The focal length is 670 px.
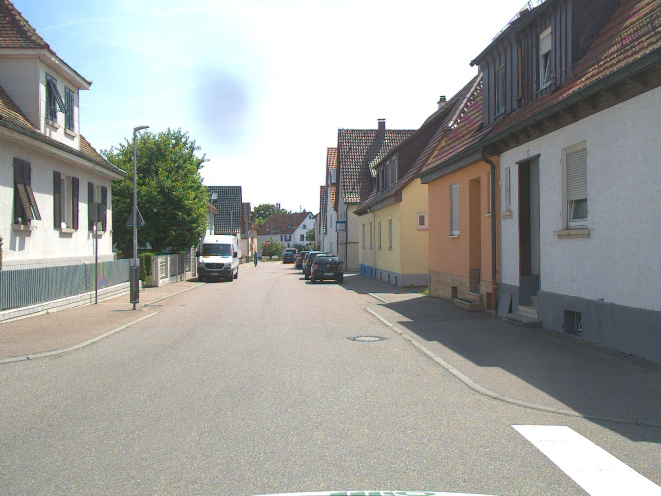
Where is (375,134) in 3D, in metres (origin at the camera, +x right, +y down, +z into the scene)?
(3.78, -8.99, 55.26)

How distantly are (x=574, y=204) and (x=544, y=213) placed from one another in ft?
2.94

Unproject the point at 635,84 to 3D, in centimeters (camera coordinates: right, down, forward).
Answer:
(420, -214, 907)

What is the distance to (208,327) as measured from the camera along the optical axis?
1397cm

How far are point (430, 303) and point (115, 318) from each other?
27.7 feet

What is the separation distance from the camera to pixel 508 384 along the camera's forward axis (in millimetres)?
7752

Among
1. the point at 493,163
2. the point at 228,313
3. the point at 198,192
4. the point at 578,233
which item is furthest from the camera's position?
the point at 198,192

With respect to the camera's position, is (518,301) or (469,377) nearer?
(469,377)

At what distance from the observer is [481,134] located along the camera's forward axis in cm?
1656

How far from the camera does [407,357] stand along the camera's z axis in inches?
382

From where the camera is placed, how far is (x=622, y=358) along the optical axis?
8.91 metres

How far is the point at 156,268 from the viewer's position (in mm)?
31600

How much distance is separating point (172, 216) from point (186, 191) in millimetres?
1532

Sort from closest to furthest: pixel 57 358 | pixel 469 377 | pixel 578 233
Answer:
pixel 469 377, pixel 57 358, pixel 578 233

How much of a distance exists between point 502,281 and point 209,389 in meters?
9.22

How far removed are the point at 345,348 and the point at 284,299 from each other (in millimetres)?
11893

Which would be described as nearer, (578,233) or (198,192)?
(578,233)

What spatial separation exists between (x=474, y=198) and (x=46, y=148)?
39.0 feet

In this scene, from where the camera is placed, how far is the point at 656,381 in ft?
25.0

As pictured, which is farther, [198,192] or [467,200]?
[198,192]

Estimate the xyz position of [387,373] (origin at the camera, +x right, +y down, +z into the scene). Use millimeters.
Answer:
(738, 1541, 8629)

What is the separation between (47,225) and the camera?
20.0 m

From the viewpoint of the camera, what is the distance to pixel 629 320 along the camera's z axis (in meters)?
9.37
